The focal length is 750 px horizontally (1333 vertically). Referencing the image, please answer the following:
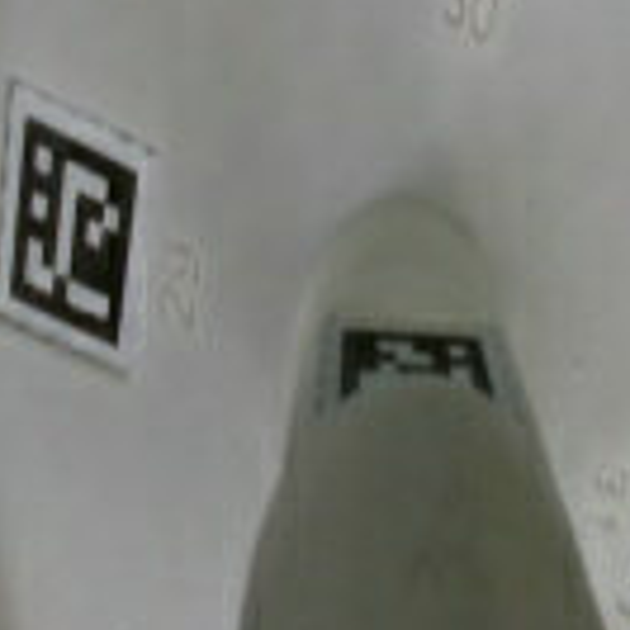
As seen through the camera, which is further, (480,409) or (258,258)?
(258,258)

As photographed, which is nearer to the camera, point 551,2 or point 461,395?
point 461,395

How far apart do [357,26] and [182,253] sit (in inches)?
1.60

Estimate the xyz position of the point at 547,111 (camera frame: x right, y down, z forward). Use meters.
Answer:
(0.042, -0.021, 0.134)

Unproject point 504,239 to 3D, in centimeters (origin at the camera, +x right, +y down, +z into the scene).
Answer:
(3.6, -0.8, 13.9)

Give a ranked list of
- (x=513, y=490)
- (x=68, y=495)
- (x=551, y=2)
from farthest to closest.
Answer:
(x=68, y=495), (x=551, y=2), (x=513, y=490)

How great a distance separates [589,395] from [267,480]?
6.5 centimetres

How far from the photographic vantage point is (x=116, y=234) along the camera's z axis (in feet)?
0.473

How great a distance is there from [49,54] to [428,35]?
0.068m

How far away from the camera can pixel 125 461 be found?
152 mm

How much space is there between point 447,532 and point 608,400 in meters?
0.088

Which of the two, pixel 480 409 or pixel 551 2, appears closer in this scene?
pixel 480 409

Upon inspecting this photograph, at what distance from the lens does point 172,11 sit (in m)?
0.136

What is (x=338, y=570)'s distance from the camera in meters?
0.068

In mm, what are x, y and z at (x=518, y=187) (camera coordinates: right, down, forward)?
(38, -13, 137)

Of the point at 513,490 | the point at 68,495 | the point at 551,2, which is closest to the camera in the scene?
the point at 513,490

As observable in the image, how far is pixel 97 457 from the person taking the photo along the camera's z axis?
0.499 ft

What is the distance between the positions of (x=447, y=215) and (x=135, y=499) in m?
0.070

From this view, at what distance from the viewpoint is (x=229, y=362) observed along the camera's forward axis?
14.7cm

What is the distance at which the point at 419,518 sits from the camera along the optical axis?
0.069 meters

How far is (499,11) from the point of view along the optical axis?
0.432 ft

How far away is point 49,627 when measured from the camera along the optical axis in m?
0.159
